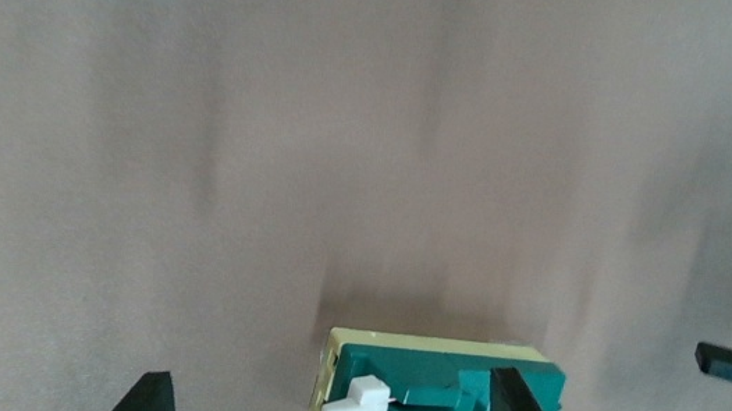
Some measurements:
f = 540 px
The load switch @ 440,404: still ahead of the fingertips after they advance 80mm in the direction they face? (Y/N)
N
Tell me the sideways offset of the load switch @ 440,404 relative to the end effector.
4.2cm to the right
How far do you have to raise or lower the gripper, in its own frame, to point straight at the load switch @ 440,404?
4.1cm down
